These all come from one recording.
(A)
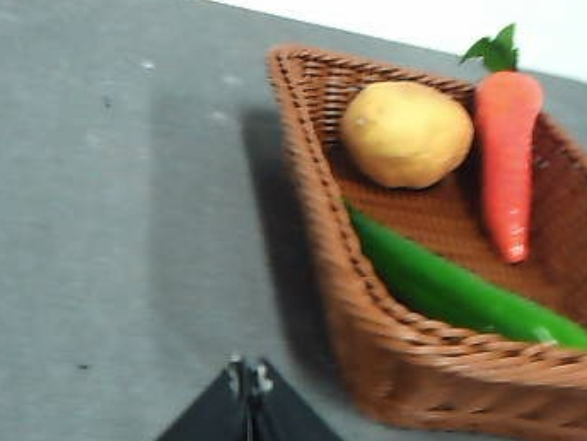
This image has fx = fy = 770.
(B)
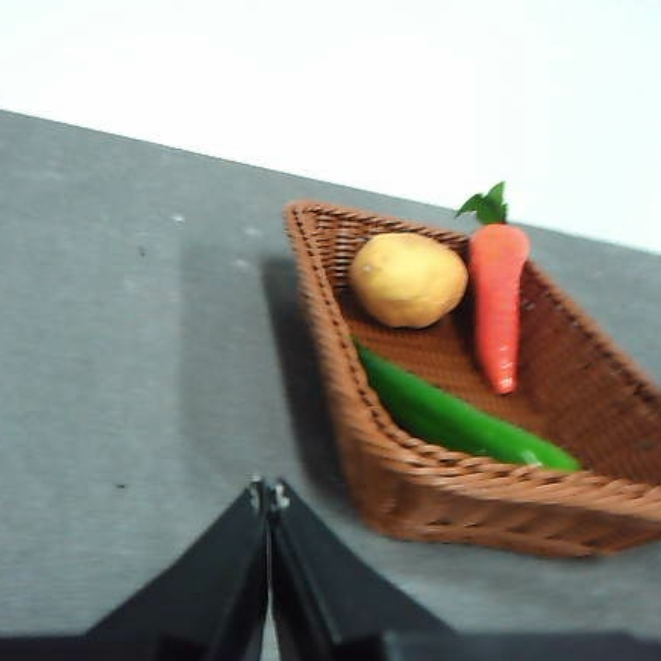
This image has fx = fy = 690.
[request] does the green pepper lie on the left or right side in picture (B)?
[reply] right
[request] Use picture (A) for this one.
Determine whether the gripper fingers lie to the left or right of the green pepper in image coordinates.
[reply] left
